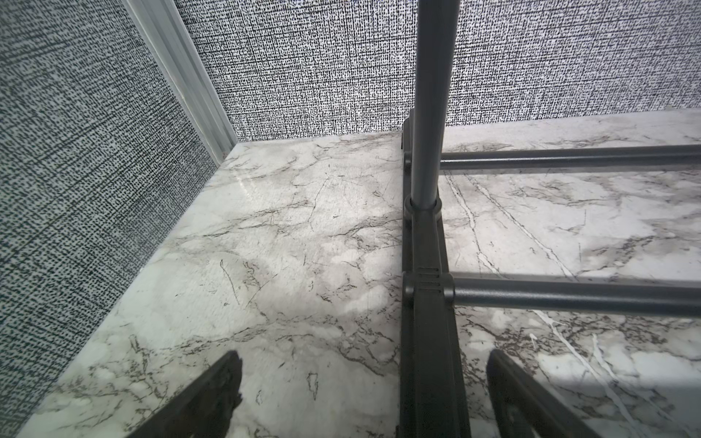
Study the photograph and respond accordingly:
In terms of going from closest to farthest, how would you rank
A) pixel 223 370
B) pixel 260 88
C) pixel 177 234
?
1. pixel 223 370
2. pixel 177 234
3. pixel 260 88

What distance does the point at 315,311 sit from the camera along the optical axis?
0.20 metres

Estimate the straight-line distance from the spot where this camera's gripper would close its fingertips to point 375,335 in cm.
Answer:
9.1

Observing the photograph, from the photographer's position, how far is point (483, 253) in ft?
0.71

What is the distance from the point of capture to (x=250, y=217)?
27.6cm

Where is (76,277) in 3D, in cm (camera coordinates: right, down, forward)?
(-29.0, 5.1, 25.0)

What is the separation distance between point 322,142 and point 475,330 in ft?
1.02

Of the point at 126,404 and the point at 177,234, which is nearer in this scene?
the point at 126,404

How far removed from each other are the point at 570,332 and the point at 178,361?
282 millimetres

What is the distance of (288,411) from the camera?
155 mm

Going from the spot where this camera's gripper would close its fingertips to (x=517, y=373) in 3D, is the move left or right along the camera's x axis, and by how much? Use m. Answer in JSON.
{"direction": "right", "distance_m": 0.047}

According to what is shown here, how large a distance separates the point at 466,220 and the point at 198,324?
25.4 cm

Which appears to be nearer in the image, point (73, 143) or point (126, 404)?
point (126, 404)

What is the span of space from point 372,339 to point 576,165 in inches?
10.42

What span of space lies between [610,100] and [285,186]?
502mm

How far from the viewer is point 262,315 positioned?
0.20m

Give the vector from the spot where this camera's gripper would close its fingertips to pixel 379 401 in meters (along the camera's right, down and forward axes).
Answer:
(0.013, 0.055, 0.060)

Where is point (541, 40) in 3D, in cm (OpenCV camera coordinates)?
(25.5, -24.0, 34.2)

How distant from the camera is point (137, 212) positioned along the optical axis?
0.32m

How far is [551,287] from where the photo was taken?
0.17 m

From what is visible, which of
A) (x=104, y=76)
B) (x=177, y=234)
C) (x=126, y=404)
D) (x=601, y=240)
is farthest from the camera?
(x=104, y=76)

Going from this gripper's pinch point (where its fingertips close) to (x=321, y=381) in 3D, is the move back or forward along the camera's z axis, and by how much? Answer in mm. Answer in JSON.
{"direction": "forward", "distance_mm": 69}

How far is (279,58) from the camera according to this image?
0.38 meters

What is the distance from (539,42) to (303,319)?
17.88 inches

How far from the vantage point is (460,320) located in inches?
7.20

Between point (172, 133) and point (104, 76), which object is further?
point (172, 133)

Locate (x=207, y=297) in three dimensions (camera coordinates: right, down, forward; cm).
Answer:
(-13.2, 6.0, 21.3)
